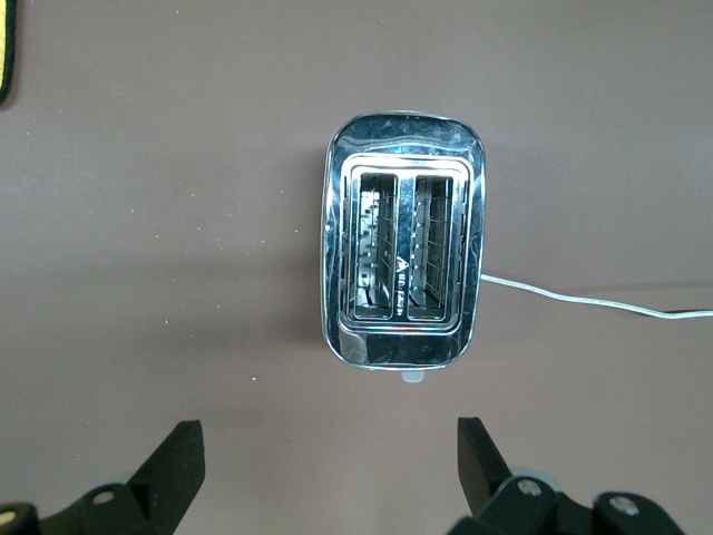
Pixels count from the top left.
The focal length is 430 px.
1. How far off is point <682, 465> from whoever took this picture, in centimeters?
About 65.2 cm from the camera.
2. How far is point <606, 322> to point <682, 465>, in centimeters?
It's about 26.5 cm.
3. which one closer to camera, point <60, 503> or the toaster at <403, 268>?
The closer one is the toaster at <403, 268>.
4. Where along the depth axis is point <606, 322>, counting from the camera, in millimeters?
Roughly 614 mm.
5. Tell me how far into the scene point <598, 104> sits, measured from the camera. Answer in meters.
I'd say 0.570 m.
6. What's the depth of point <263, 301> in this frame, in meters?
0.593 m, roughly.
